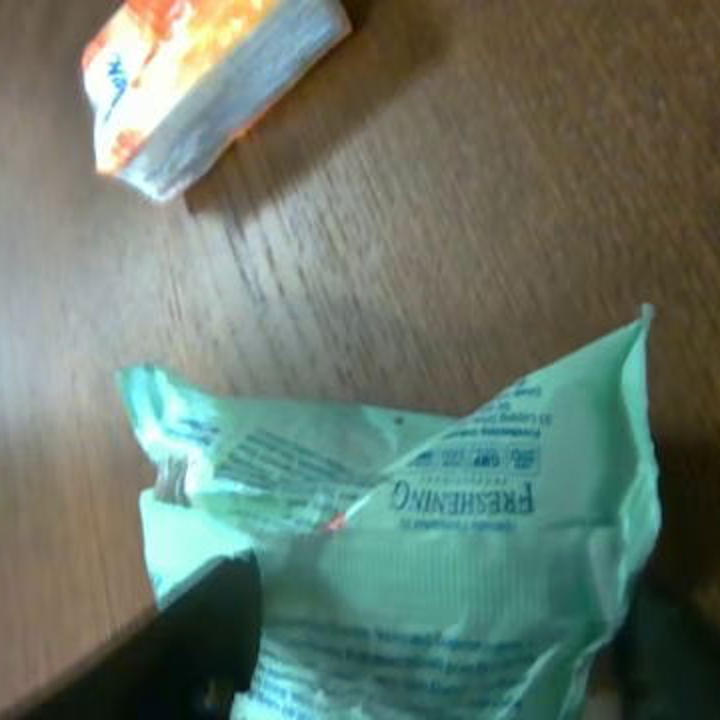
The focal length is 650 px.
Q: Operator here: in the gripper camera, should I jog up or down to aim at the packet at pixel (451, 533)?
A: up
